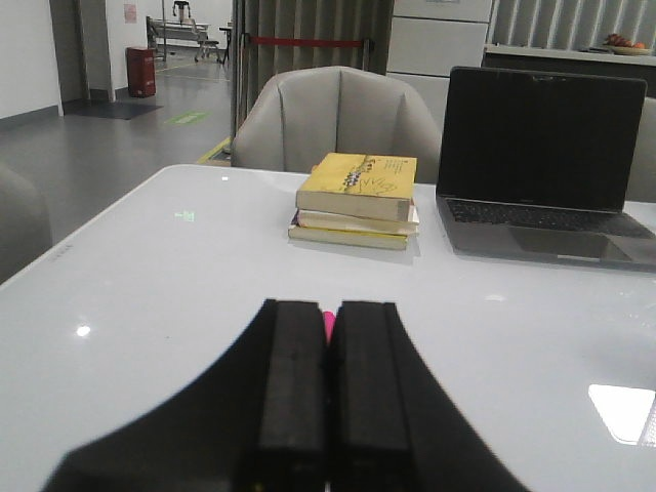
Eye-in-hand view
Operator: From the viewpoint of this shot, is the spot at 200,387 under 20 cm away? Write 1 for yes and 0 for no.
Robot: 1
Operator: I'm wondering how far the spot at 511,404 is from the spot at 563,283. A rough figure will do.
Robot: approx. 24 cm
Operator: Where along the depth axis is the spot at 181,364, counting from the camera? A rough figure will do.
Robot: approx. 41 cm
